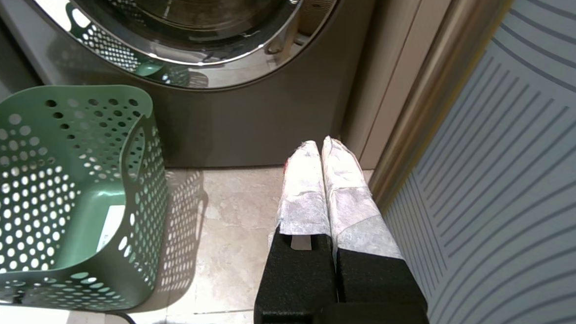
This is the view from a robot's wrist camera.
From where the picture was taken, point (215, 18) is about 577 mm away.
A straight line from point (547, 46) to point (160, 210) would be 710 mm long.
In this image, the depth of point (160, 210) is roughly 715 mm.
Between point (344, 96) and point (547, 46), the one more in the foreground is point (547, 46).
